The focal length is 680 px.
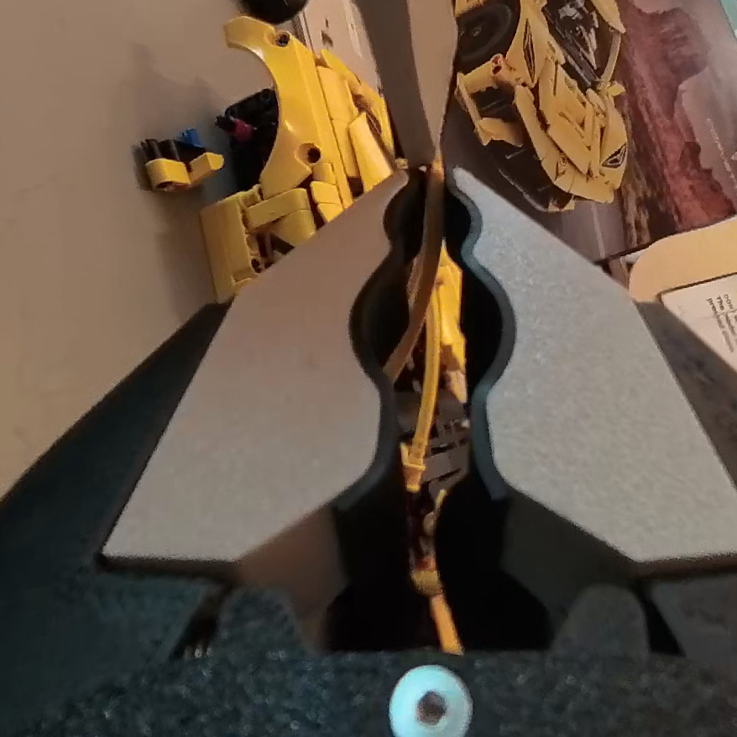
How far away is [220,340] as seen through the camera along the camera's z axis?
92mm

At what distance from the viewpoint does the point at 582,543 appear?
0.221 feet

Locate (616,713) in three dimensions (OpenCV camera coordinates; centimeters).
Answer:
(1.9, 2.4, 5.3)

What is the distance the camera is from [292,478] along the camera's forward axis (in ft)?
0.25

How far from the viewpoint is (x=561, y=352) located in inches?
3.38

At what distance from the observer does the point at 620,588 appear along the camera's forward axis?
2.52 inches

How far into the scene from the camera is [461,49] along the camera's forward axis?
1.757 ft

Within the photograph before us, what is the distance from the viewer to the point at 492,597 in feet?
0.76

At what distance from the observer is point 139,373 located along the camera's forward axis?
90 mm

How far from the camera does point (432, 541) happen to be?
0.23m

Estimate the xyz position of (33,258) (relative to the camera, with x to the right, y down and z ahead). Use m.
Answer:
(-0.082, -0.030, 0.176)

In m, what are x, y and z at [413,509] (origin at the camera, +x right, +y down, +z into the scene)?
(0.017, 0.044, 0.237)
